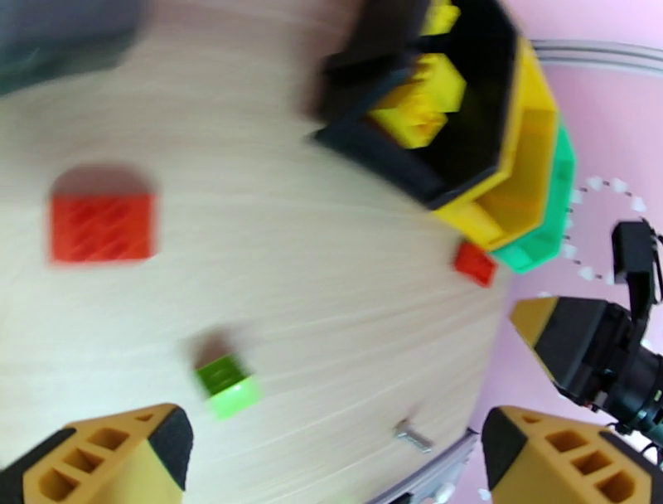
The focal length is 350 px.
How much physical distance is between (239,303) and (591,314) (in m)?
0.22

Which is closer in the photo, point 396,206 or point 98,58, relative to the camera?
point 98,58

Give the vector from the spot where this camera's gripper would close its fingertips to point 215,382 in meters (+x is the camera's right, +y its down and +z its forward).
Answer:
(-0.071, 0.023, 0.095)

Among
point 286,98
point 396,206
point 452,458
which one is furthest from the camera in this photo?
point 452,458

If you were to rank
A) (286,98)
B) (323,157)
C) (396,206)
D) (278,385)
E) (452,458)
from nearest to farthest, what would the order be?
(286,98), (323,157), (278,385), (396,206), (452,458)

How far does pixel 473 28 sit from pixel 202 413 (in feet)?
1.21

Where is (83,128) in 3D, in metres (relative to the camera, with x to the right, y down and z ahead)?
(-0.123, -0.065, 0.126)

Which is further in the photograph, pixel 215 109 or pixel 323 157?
pixel 323 157

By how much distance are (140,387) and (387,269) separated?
20.7 cm

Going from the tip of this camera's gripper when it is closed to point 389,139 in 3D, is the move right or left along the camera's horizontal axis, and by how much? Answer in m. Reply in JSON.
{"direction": "right", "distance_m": 0.030}

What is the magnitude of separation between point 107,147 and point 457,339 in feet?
1.32

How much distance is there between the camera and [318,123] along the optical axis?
0.697ft

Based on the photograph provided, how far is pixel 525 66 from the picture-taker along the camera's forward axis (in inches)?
9.77

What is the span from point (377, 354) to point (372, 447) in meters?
0.13

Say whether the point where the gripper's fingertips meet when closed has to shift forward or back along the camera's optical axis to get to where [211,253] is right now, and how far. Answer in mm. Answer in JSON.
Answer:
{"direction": "forward", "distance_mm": 99}

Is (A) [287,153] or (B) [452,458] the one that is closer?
(A) [287,153]

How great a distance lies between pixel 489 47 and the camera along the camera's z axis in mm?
231

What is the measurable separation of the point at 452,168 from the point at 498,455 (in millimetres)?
206

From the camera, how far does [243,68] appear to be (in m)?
0.17

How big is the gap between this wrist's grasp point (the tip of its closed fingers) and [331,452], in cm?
25.3

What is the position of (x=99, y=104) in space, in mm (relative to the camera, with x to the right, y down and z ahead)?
(-116, -77, 128)

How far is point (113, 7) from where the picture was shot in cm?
7.6

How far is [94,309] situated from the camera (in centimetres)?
15.0

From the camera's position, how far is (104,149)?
137 millimetres

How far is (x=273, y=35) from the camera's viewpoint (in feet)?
0.58

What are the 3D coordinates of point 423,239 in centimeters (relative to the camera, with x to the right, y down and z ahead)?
(8.2, -1.8, 30.9)

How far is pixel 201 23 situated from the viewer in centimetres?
14.7
